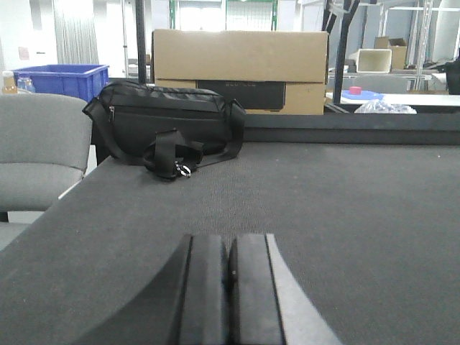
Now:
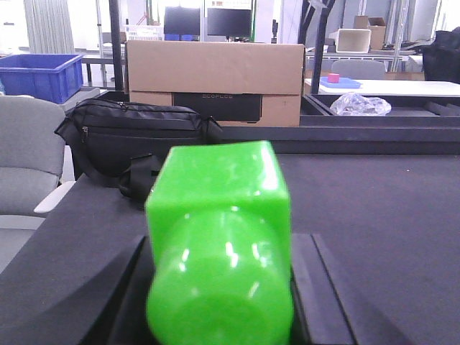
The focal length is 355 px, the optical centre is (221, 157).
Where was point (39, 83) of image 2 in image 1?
[68, 87]
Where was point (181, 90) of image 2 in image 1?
[205, 78]
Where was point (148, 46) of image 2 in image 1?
[174, 35]
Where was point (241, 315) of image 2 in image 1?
out of view
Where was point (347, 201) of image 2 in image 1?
[376, 178]
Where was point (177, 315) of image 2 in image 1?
out of view
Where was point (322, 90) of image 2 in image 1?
[344, 101]
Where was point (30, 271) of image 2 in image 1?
[55, 223]
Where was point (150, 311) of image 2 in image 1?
out of view
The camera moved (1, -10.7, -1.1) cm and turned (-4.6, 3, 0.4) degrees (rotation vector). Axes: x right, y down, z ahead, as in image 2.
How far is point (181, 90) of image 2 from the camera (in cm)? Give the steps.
Match in image 1: (205, 78)
Lens distortion: small
With the camera's turn undone = (205, 78) rotated by (4.6, -3, -0.4) degrees = (185, 47)
Disparity in y = 47 − 90 = -43 px
Pixels from centre = 47 − 157 = -110 px
Depth = (focal length × move down − pixels from centre × move ahead) / disparity = (355 × (-10.7) − (-110) × (-1.1)) / (-43) = (-3798.5 − 121) / (-43) = -3919.5 / (-43) = 91.2 cm
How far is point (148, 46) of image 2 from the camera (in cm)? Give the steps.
Match in image 1: (174, 35)
Lens distortion: small
With the camera's turn undone = (174, 35) rotated by (4.6, -3, -0.4) degrees = (152, 1)
Disparity in y = 1 − 46 = -45 px
Pixels from centre = 1 − 157 = -156 px
Depth = (focal length × move down − pixels from centre × move ahead) / disparity = (355 × (-10.7) − (-156) × (-1.1)) / (-45) = (-3798.5 − 171.6) / (-45) = -3970.1 / (-45) = 88.2 cm
